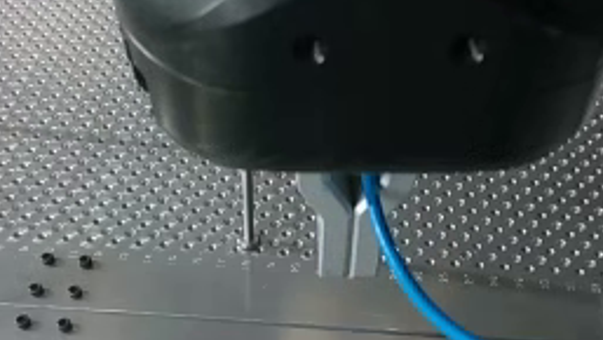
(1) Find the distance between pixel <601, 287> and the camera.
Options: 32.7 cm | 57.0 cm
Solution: 57.0 cm
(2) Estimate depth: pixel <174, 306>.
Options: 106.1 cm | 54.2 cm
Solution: 54.2 cm
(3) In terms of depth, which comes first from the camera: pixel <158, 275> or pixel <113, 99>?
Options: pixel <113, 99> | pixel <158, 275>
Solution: pixel <158, 275>
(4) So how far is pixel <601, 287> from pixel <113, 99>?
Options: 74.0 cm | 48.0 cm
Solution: 48.0 cm
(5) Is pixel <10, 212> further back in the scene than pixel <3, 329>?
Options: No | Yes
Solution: Yes
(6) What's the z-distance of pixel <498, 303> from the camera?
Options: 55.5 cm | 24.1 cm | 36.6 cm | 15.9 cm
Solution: 55.5 cm
